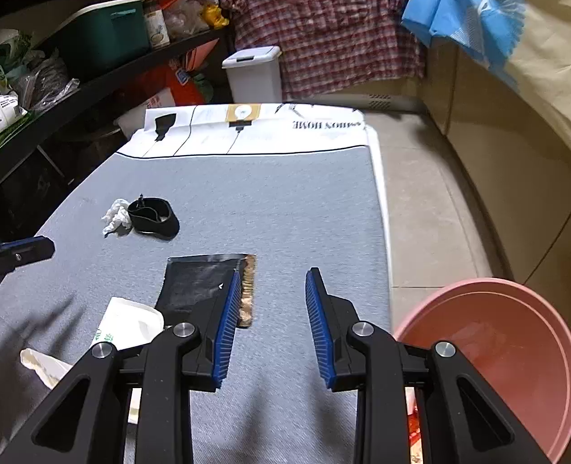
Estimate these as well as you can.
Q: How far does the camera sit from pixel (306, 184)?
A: Around 31.3 cm.
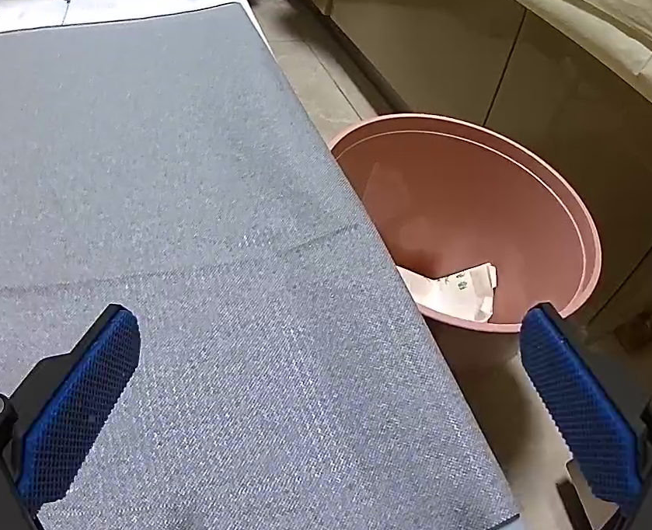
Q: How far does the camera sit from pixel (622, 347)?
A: Around 62.8 cm.
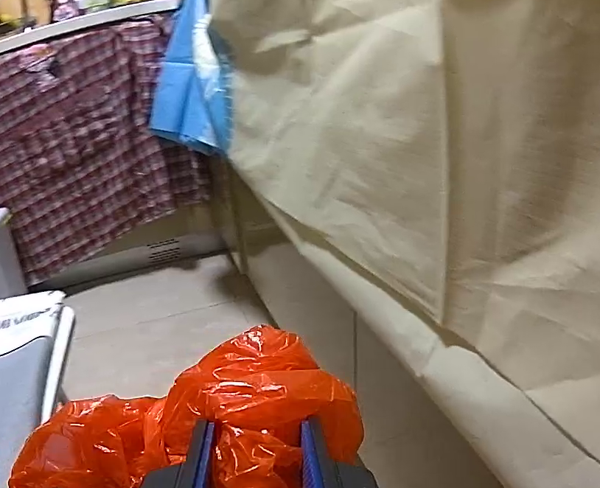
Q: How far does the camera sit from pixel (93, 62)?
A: Around 111.3 cm.
